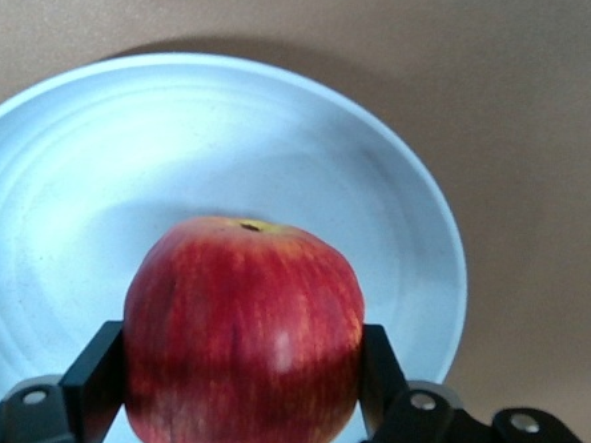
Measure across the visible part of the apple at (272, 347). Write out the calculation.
Physical size ≈ 6.3 cm
Edge pixels: (124, 336), (358, 354)
Size in pixels = √((358 − 124)² + (354 − 336)²) = 235 px
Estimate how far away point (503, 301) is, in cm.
22.0
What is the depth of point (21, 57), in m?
0.171
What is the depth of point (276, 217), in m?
0.191
